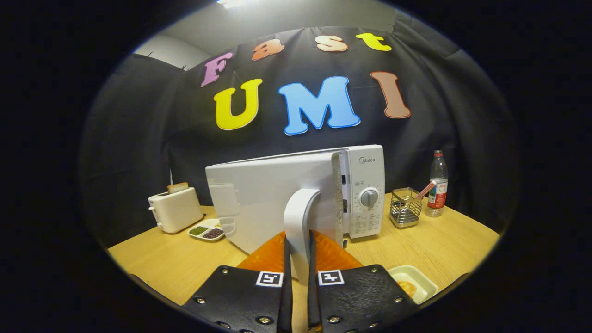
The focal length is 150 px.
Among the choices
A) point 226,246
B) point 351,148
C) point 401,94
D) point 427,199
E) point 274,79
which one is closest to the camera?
point 351,148

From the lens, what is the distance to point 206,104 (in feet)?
2.293

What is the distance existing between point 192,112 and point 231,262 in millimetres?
971

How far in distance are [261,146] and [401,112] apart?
2.253ft

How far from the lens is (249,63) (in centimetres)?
64.7

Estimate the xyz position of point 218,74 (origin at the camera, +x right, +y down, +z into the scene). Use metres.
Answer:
(-0.539, -0.747, 0.681)

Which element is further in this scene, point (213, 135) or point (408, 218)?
point (213, 135)

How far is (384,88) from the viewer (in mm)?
530

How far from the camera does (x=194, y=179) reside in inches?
29.64

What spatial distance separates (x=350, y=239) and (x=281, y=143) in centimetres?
52.3

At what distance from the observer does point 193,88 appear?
707mm

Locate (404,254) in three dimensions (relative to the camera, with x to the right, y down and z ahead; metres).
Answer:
(0.219, 0.196, 0.213)

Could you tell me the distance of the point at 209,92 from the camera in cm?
69.4

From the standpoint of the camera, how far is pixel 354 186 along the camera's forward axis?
0.287m

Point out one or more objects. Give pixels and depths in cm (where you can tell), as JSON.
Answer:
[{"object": "wooden table", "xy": [439, 245]}, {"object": "white door handle", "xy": [300, 222], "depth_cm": 10.8}, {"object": "microwave", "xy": [365, 194], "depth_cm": 28.2}]

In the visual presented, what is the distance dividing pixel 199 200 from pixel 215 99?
0.704 m

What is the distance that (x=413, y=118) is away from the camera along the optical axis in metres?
0.511

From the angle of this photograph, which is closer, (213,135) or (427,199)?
(427,199)
